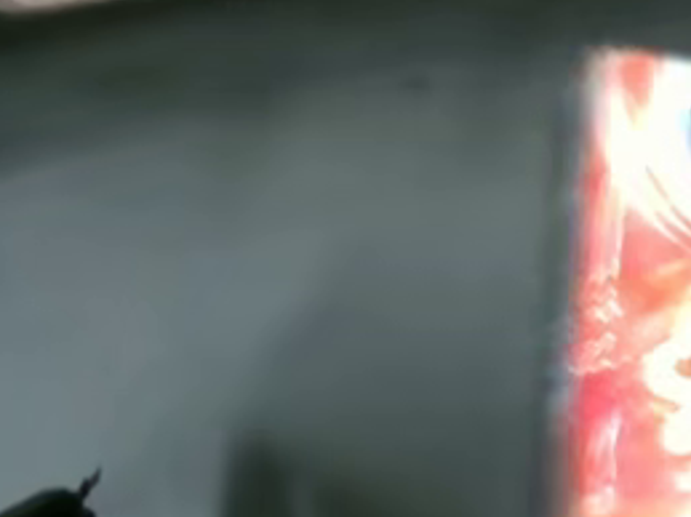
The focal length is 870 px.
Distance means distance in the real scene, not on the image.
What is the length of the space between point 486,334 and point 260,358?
0.110 feet

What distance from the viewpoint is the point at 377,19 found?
0.410 feet

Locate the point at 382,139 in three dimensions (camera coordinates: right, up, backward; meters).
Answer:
(0.006, 0.018, -0.130)

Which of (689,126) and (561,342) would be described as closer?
(689,126)

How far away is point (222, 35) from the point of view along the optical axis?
125 millimetres

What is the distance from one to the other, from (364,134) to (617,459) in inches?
2.34

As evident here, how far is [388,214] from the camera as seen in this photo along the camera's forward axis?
131mm

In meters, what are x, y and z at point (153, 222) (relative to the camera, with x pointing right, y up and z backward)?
(-0.026, 0.005, -0.131)

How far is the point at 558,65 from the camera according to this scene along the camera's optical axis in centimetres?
12.7

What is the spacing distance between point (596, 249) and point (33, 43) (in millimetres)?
79

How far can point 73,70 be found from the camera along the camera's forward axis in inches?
4.97

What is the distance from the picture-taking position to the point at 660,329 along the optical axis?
99 millimetres

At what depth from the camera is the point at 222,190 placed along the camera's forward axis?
0.131m

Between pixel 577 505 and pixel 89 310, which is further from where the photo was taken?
pixel 89 310

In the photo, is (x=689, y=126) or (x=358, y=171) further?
(x=358, y=171)

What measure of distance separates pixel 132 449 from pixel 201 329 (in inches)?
0.77

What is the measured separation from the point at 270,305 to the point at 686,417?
0.062m

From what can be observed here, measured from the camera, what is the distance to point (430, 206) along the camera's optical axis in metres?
0.131

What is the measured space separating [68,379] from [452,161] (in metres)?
0.063

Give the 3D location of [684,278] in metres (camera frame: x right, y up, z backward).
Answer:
(0.040, -0.003, -0.098)

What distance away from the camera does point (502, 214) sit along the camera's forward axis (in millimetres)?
131
